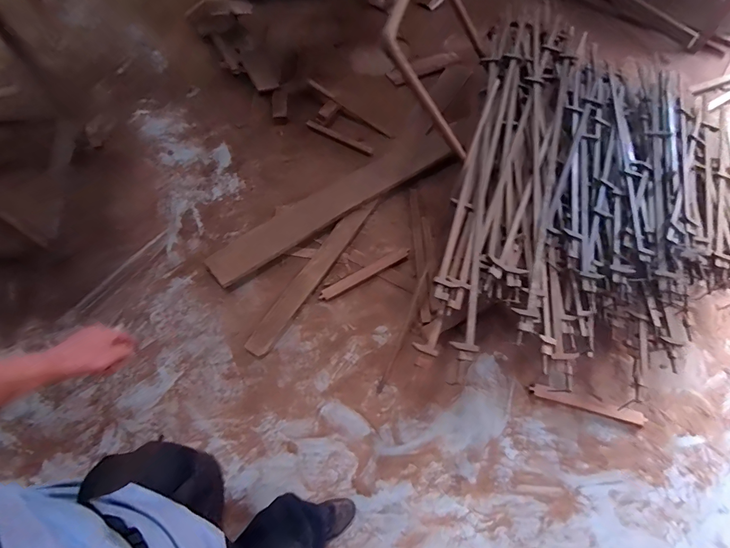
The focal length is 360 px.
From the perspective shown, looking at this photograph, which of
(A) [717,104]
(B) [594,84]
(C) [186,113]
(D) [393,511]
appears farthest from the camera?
(A) [717,104]

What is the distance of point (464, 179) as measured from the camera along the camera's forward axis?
128.3 cm

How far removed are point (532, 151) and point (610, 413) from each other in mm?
1000

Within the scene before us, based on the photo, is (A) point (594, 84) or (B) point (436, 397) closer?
(B) point (436, 397)

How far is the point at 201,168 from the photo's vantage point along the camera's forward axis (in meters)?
1.623

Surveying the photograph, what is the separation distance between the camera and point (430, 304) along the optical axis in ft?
4.642

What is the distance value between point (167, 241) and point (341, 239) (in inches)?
27.57

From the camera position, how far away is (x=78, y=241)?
138.4 centimetres

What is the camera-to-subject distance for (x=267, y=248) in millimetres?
1455

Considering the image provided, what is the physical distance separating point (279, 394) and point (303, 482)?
0.289 meters

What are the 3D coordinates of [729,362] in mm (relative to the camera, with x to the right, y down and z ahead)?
(1432, 347, 1415)

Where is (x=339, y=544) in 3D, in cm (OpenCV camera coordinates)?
(-7.7, 82.5, 109.9)

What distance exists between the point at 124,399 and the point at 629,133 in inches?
84.59

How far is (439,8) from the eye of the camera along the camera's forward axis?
7.119ft

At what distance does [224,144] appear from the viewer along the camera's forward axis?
170.6 cm

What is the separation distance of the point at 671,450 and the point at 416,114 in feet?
5.513

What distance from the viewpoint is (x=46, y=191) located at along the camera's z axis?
4.213 feet

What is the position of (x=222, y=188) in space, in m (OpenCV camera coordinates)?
(-0.636, -0.383, 1.608)

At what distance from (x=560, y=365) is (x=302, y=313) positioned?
2.962 feet

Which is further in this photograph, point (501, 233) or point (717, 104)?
point (717, 104)

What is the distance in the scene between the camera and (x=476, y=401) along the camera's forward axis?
4.235 feet

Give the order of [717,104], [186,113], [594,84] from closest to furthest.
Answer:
1. [594,84]
2. [186,113]
3. [717,104]

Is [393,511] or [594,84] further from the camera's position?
[594,84]
